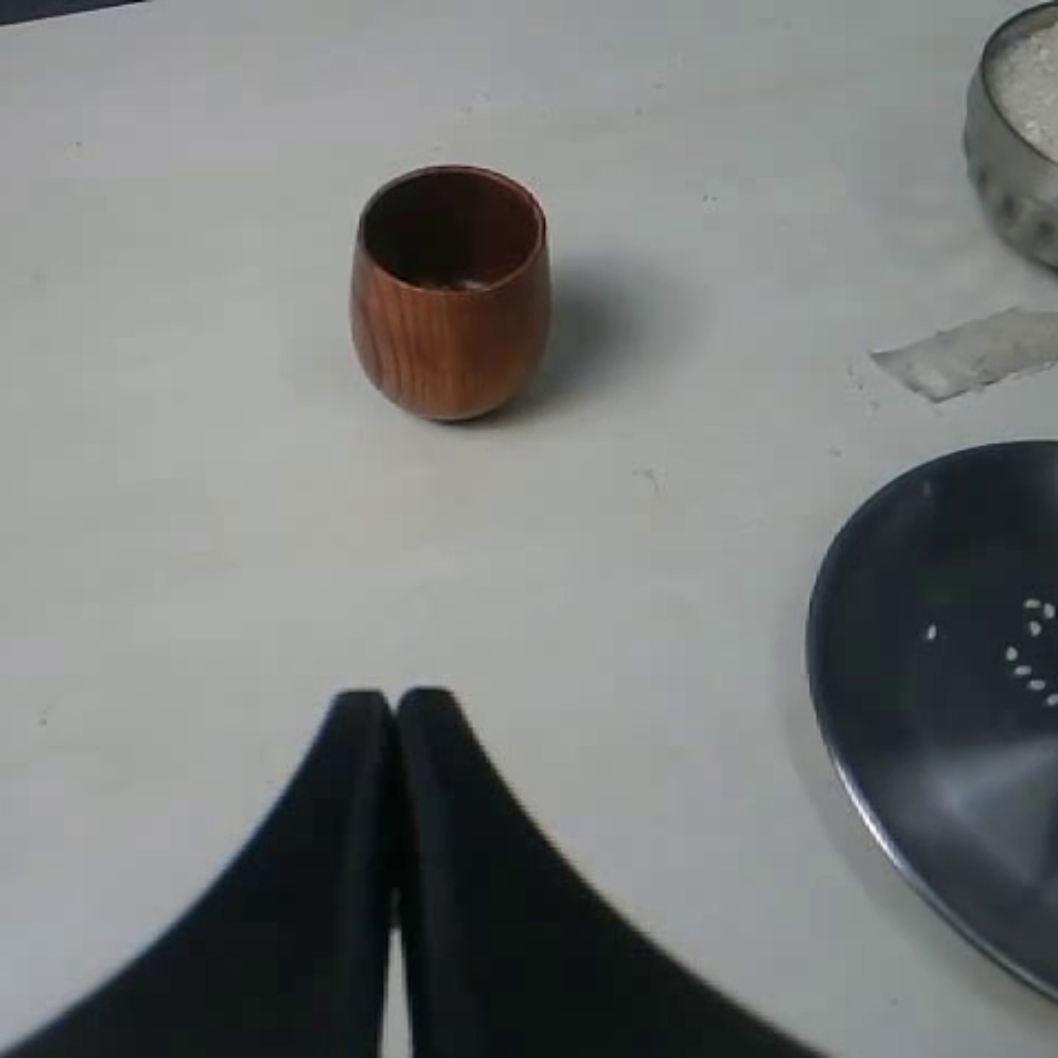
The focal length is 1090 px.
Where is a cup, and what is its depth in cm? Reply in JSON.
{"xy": [446, 300], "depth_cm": 36.1}
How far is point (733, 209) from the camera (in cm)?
49.4
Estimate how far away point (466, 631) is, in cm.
37.8
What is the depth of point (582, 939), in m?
0.071
